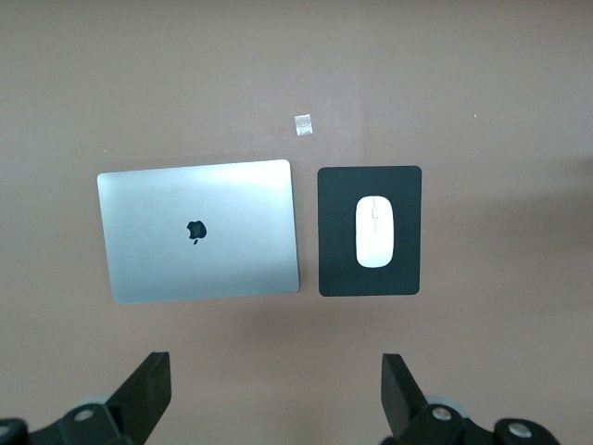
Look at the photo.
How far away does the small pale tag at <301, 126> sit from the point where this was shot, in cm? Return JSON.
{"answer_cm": 55.4}
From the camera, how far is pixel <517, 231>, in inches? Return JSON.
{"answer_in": 22.5}
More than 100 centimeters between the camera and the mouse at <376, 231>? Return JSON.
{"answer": false}
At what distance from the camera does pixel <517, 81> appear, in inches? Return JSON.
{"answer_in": 21.4}
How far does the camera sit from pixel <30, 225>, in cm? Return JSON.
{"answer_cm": 57.6}
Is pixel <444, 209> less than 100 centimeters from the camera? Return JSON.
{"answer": true}
